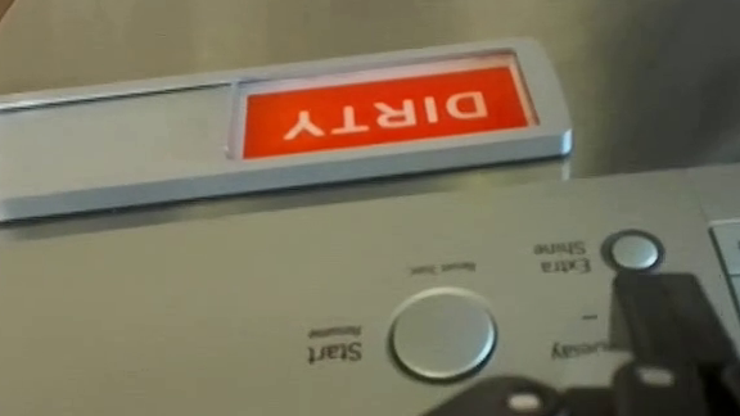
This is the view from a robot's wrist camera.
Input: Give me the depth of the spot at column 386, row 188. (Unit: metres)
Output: 0.239
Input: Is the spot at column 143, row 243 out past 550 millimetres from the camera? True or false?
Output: false
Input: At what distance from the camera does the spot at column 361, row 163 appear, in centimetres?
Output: 23.8
